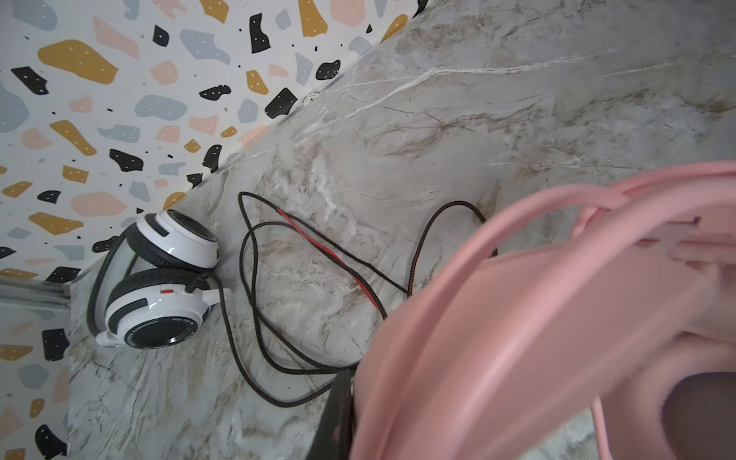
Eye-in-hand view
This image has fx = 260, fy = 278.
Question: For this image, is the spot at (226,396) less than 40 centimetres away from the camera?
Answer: yep

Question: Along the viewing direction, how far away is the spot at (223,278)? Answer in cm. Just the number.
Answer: 36

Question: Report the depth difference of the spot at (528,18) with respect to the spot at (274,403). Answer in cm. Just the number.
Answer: 8

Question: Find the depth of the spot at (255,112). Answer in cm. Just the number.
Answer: 44

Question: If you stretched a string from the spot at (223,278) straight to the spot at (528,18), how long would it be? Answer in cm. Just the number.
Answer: 54

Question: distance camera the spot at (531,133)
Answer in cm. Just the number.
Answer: 30

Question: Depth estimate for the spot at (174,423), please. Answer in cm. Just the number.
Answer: 31

